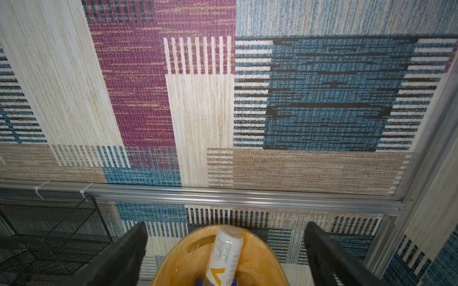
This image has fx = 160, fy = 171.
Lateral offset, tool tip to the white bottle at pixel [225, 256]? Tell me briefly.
Something like 5 millimetres left.
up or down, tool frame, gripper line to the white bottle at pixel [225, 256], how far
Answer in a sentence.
I'd say 330 millimetres down.
